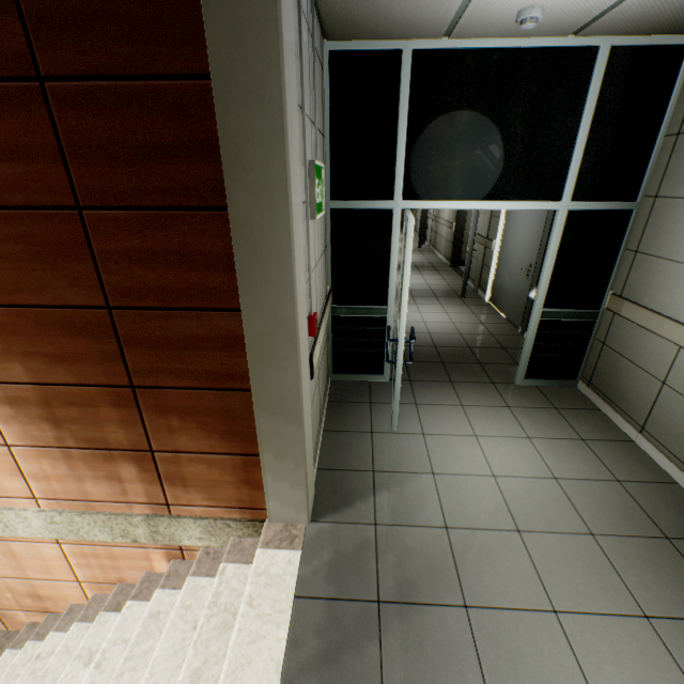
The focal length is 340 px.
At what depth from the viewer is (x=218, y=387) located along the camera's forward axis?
2029mm

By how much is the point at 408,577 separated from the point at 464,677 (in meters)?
0.51

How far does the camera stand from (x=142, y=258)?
5.66ft

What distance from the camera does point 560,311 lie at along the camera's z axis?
3748mm

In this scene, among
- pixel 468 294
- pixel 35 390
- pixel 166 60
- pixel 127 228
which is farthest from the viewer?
pixel 468 294

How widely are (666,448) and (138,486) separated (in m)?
4.25

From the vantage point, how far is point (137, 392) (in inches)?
81.7

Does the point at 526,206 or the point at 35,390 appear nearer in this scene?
the point at 35,390

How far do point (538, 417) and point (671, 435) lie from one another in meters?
1.00

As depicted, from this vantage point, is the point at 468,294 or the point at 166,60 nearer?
the point at 166,60

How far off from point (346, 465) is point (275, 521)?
0.76 metres

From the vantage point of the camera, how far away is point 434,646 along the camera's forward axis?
180 cm

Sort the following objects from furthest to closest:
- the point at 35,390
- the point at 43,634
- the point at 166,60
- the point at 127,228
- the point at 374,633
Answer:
the point at 43,634, the point at 35,390, the point at 374,633, the point at 127,228, the point at 166,60

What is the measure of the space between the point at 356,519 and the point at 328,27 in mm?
3691

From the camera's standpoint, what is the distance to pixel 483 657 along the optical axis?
1760 mm

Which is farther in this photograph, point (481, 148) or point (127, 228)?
point (481, 148)

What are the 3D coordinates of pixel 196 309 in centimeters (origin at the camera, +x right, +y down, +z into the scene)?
(-78, -17, 183)

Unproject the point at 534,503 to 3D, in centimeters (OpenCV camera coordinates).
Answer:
(147, 123, 261)

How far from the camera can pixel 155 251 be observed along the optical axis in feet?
5.60

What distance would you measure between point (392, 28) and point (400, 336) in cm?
237

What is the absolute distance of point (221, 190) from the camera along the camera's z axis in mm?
1572

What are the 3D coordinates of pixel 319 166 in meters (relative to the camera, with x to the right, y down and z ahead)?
(-0.16, -1.24, 2.41)

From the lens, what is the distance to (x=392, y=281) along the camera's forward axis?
369 cm
